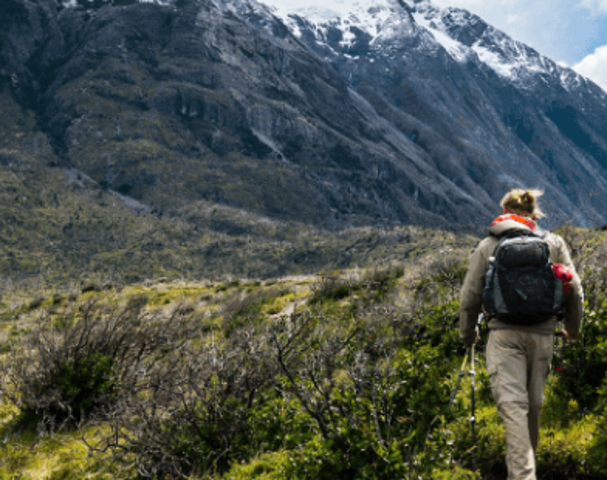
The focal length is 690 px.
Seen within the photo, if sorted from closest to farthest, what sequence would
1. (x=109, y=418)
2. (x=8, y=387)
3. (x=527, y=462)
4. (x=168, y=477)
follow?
(x=527, y=462) < (x=168, y=477) < (x=109, y=418) < (x=8, y=387)

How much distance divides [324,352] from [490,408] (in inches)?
88.2

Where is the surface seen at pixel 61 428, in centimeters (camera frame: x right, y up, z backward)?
(-323, -255, -935)

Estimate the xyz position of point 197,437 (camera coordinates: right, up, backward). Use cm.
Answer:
(-113, -212, -732)

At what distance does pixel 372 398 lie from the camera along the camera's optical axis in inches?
213

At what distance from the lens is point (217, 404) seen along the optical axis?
24.5 ft

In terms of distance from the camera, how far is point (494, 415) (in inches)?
263

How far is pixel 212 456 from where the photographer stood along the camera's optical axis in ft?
23.5

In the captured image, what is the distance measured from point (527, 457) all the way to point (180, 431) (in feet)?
12.7

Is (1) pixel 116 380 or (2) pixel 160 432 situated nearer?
(2) pixel 160 432

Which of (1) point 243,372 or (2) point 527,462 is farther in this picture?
(1) point 243,372

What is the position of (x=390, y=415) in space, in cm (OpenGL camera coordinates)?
(69, -140, -531)

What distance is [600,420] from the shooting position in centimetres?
575

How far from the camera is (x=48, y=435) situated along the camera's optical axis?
9.32 m

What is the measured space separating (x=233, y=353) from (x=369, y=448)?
139 inches

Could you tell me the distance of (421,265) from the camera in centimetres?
1835

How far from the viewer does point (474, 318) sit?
17.9 ft

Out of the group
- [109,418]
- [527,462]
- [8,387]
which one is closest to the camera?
[527,462]

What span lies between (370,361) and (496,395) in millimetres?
2858

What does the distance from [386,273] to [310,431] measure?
12.3 meters

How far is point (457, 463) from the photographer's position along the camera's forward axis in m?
5.44

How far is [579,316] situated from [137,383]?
600 cm

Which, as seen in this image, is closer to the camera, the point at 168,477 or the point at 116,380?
the point at 168,477
